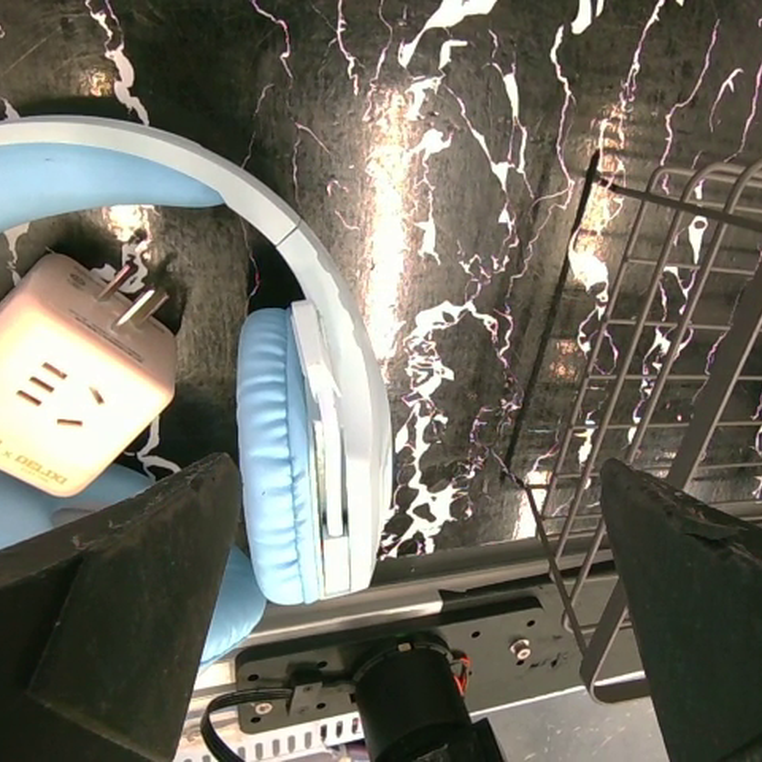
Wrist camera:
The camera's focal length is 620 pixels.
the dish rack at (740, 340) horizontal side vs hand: right
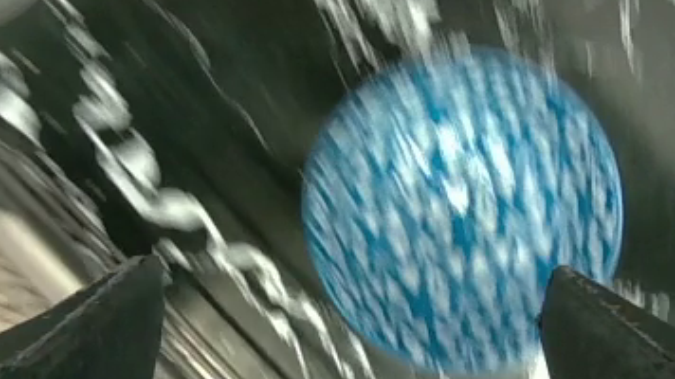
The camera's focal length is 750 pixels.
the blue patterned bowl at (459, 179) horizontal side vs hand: right
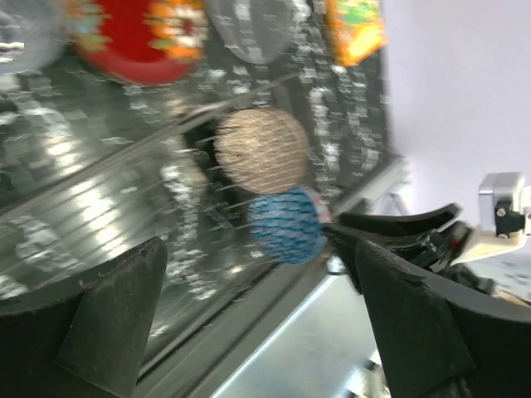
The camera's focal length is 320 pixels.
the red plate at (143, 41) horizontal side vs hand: left
